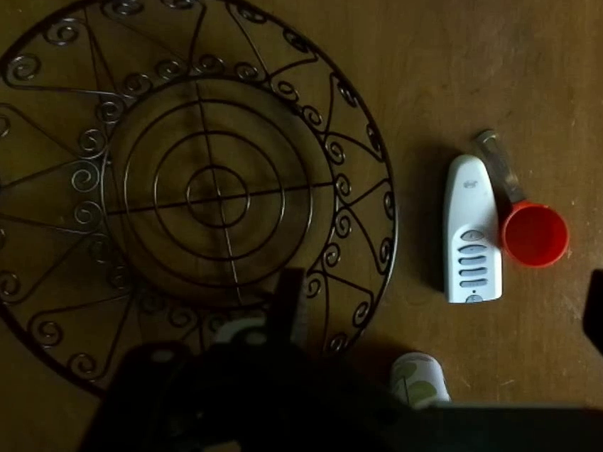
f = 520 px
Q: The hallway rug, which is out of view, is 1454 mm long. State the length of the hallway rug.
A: The hallway rug is 1454 mm long.
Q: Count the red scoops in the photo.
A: There is one red scoop.
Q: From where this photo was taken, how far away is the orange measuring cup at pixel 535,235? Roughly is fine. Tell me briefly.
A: The orange measuring cup at pixel 535,235 appears at a camera distance of 418 mm.
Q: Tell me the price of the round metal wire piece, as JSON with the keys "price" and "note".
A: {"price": null, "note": "The price can't be told from the photo."}
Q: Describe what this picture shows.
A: A round dark wire piece with scrollwork lies on a brown wooden surface beside a white remote-like device, a red scoop and a pale object with a green pattern, with dark gripper parts in the foreground.
